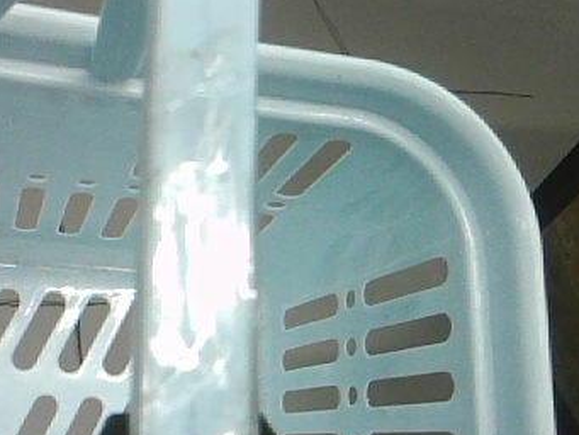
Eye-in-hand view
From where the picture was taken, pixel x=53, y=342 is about 0.32 metres away.
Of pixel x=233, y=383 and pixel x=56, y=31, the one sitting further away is pixel x=56, y=31.
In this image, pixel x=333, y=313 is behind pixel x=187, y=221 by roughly 0.20 metres.
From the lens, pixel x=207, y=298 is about 0.09 metres away.
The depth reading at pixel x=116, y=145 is 0.25 metres.
